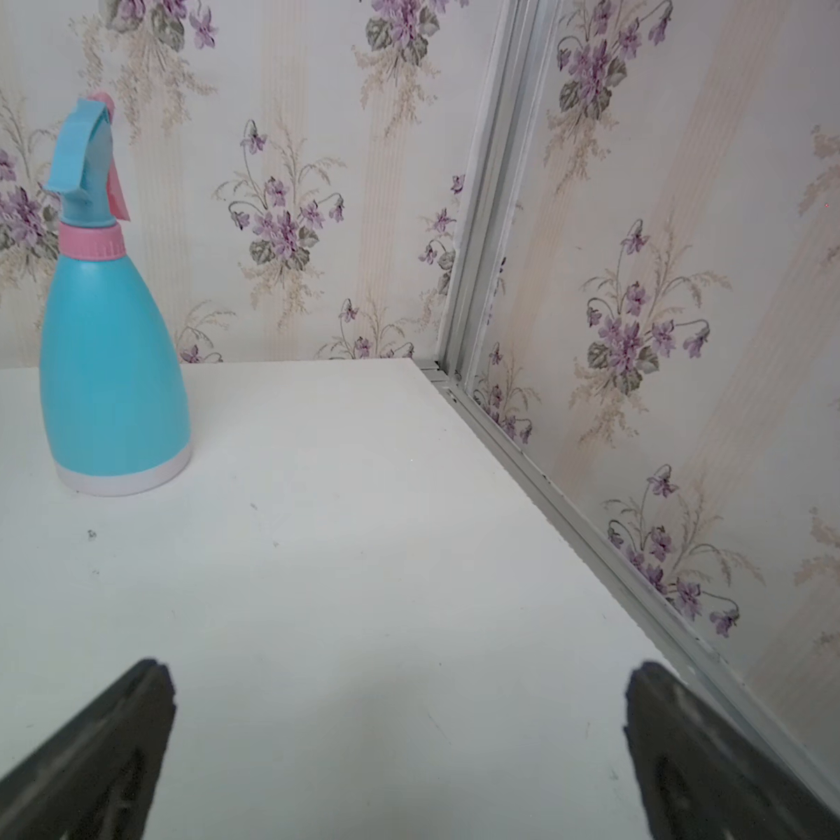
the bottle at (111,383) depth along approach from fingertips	20 cm
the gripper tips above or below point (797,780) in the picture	above
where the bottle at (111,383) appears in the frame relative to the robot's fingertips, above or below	above
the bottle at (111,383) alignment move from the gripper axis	17 cm to the left; 2 cm down
